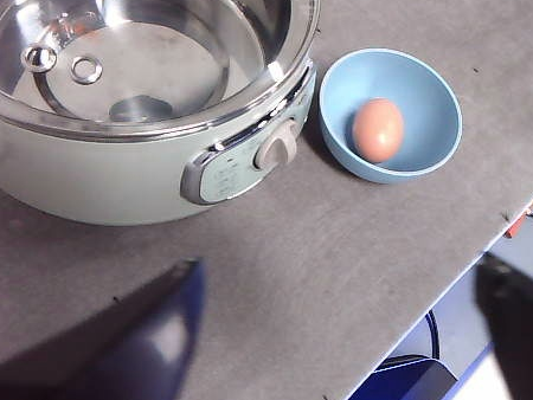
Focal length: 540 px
Q: how much do we translate the arm in the plane at right angles to the fingers to target the lid located at x=77, y=50
In centimetres, please.
A: 19.6cm left / 1.0cm up
Q: teleop check: sideways distance from claw to the egg located at x=377, y=123 (centimetres)?
A: 3.0cm right
Q: How far is it from the fingertips to the knob located at x=277, y=150 (centimetres)?
A: Approximately 21.3cm
Q: what's the forward distance to the lid located at x=77, y=50 from the fingertips along the approach axis
In centimetres, please.
A: Approximately 29.1cm
